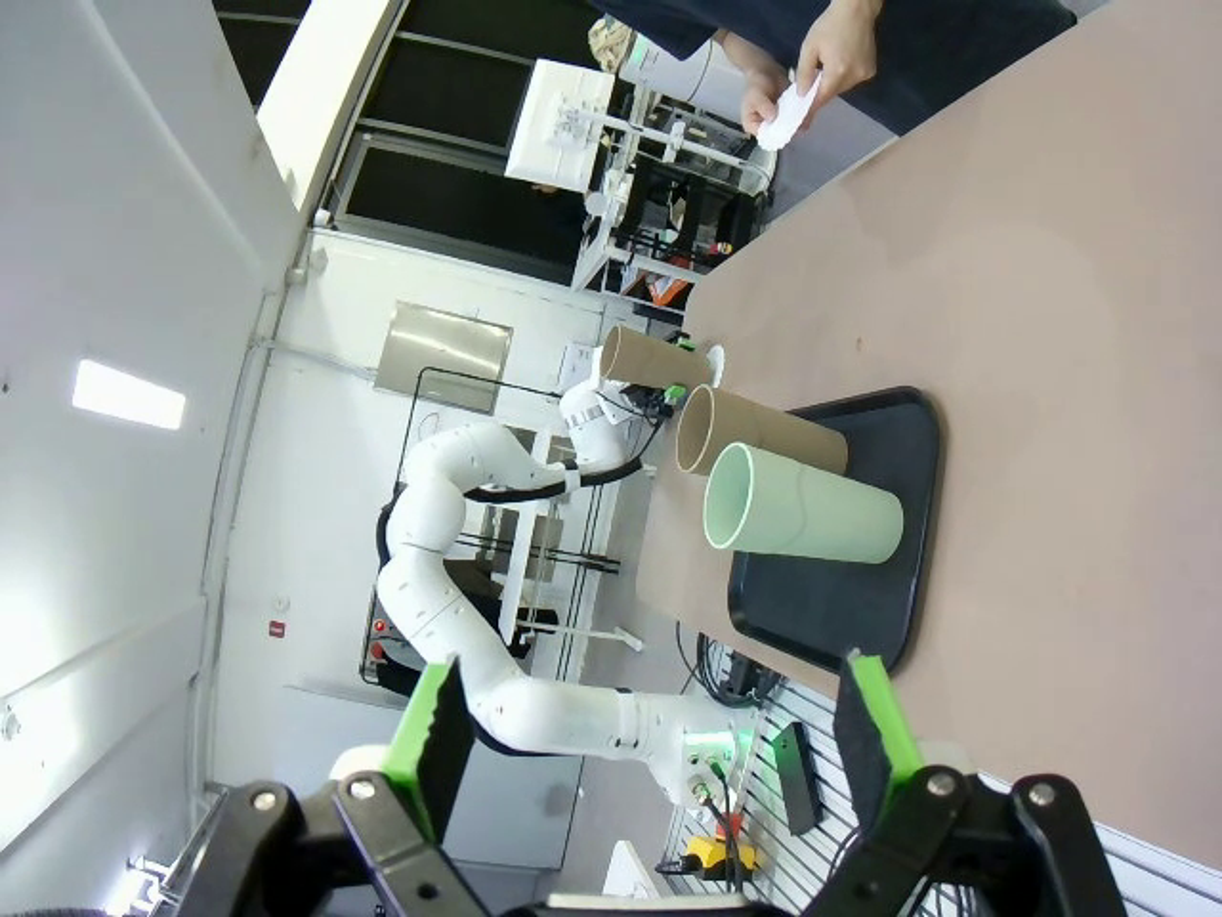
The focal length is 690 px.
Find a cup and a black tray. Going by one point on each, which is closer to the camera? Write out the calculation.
Cup: at (770, 505), depth ≈ 51.1 cm
Black tray: at (816, 610), depth ≈ 66.6 cm
Compare the depths: 51.1 < 66.6
Closer to the camera: cup
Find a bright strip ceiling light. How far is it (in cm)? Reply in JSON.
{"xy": [104, 390], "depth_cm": 215.6}
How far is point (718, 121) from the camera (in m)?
3.276
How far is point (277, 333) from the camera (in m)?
4.089
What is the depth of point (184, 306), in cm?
276.0
